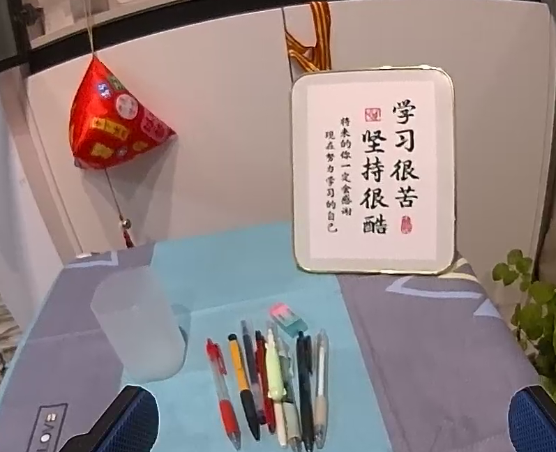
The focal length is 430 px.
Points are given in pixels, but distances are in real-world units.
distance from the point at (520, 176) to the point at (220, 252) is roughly 66.0 cm
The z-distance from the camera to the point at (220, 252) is 59.3 cm.
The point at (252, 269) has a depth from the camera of 54.5 cm.
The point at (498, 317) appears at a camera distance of 39.0 cm.
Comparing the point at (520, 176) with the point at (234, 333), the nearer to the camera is the point at (234, 333).
